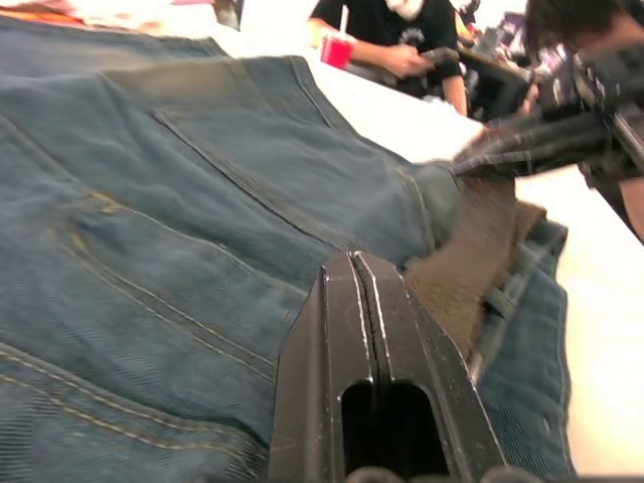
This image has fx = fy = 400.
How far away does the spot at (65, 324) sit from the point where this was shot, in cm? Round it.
12cm
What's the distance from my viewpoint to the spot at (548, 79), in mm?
199mm
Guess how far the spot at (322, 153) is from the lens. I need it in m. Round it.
0.29m
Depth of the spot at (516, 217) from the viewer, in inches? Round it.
9in
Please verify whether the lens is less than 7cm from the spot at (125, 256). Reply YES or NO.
NO
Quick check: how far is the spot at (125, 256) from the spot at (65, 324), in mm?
34mm
